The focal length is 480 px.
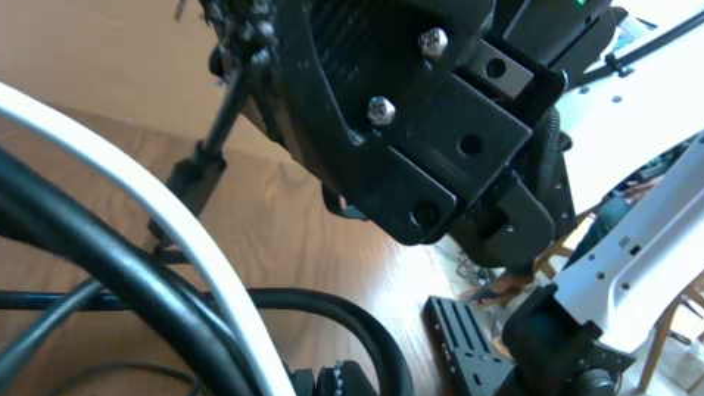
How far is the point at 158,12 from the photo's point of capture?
2.450 feet

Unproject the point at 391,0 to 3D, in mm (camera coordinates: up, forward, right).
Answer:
(41, 101, 8)

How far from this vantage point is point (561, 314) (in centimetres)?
38.0

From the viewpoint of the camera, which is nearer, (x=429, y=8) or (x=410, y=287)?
(x=429, y=8)

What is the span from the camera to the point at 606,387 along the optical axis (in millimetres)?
362

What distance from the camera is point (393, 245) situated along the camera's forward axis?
2.478ft

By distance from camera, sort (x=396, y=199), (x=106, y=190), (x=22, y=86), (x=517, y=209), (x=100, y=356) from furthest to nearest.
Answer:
(x=22, y=86), (x=106, y=190), (x=100, y=356), (x=517, y=209), (x=396, y=199)

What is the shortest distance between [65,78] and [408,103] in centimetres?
84.0

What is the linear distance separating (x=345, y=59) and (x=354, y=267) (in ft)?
1.856

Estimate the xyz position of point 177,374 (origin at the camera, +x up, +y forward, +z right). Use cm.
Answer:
(-15.7, 40.7, -15.5)

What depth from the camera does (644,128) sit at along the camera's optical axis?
0.255 meters

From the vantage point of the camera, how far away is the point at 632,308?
1.154 feet

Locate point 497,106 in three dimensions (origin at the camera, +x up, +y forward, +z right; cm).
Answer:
(2.5, 13.6, 4.0)

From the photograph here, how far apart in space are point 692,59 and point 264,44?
26.1cm

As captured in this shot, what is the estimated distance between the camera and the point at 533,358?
38.2 centimetres

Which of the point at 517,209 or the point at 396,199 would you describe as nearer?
the point at 396,199

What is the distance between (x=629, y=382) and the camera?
2045 mm

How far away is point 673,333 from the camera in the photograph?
2538 millimetres

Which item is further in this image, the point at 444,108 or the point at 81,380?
the point at 81,380

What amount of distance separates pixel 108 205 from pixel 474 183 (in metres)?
0.571

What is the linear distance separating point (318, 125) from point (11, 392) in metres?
0.382

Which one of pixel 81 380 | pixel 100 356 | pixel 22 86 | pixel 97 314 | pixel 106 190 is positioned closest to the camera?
pixel 81 380

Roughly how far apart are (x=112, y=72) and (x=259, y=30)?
0.824m
